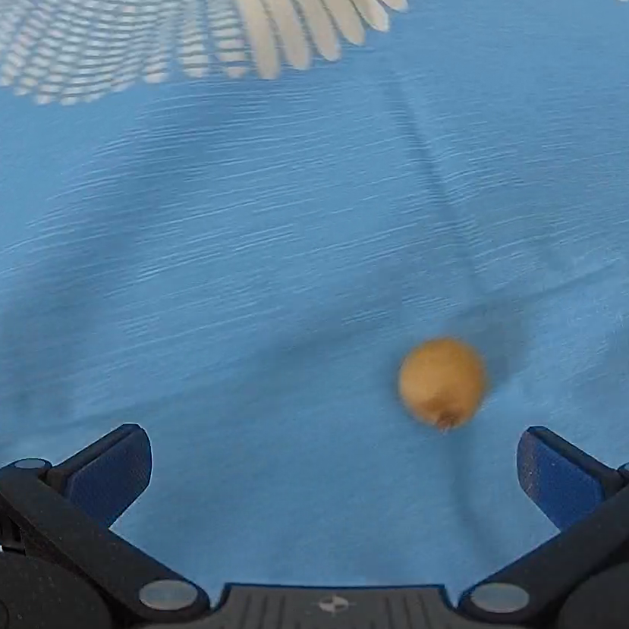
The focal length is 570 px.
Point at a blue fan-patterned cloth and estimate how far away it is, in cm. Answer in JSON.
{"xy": [157, 108], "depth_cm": 18.9}
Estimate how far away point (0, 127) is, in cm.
19.5
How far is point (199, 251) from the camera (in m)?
0.177
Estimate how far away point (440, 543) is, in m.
0.151
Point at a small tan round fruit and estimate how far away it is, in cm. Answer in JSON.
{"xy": [444, 382], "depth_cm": 15.5}
